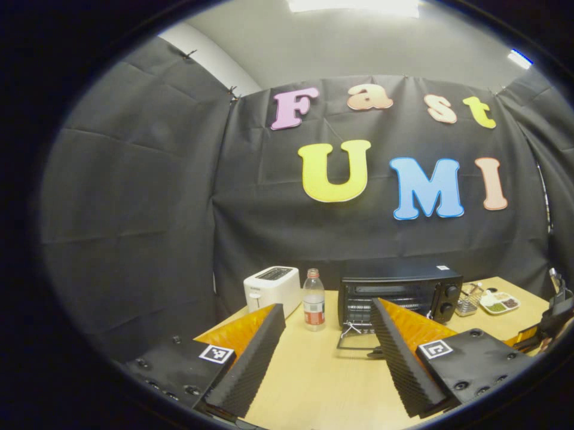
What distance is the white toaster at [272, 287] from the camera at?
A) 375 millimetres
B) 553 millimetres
B)
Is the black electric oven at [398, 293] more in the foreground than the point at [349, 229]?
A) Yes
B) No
A)
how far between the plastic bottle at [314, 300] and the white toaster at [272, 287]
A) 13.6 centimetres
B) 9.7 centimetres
A)
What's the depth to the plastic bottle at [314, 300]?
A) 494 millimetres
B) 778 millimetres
A)
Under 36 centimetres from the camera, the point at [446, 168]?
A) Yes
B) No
B)
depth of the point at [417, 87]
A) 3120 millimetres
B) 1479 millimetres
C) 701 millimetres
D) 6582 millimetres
C)
